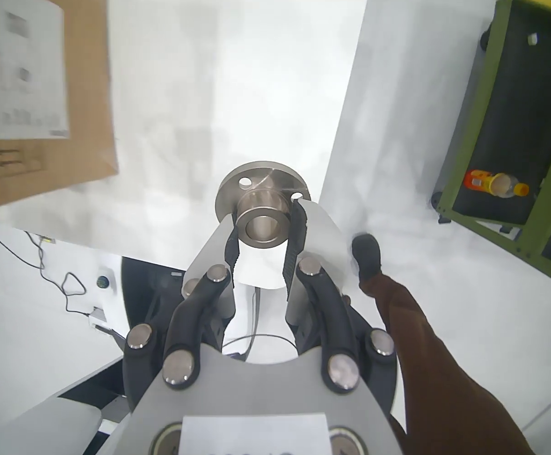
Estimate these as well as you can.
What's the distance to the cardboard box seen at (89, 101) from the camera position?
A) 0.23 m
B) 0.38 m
A
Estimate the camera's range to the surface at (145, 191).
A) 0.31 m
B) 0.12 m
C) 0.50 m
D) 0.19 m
A
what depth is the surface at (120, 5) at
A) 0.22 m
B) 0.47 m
A
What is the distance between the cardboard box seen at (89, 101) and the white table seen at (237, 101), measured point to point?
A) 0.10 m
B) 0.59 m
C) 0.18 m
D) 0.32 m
C
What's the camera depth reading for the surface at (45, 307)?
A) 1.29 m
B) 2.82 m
A
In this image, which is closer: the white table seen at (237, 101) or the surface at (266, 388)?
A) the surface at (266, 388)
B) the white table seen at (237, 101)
A
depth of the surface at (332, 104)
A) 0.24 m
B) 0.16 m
A
